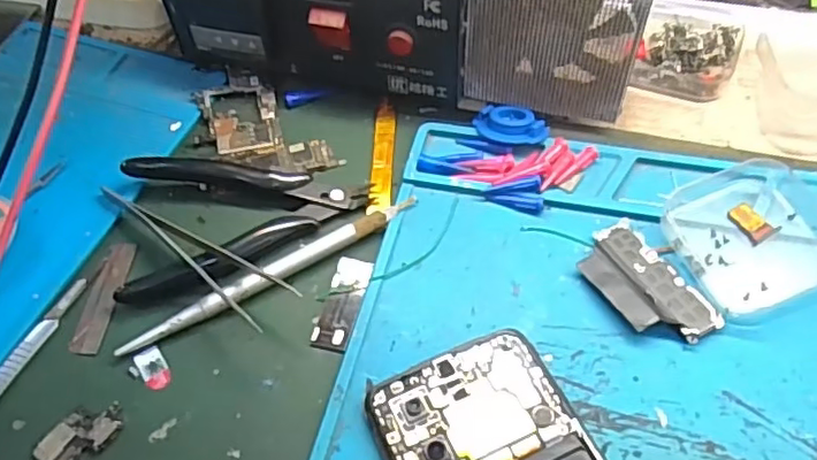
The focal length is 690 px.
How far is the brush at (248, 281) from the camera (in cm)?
30.3
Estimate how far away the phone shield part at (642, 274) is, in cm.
28.9
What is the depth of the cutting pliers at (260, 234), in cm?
32.0
